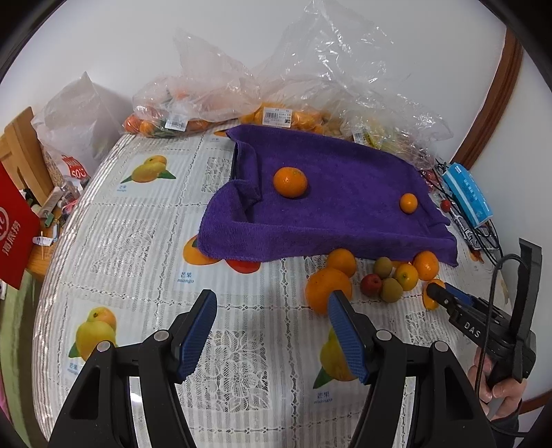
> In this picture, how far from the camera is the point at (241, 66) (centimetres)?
around 21.7 centimetres
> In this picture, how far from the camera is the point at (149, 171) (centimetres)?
around 26.2 centimetres
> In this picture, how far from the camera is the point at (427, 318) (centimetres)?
around 20.4 centimetres
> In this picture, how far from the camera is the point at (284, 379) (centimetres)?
around 15.2 centimetres
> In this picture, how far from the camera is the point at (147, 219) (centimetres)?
around 22.1 centimetres
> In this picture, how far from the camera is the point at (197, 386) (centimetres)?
around 13.7 centimetres
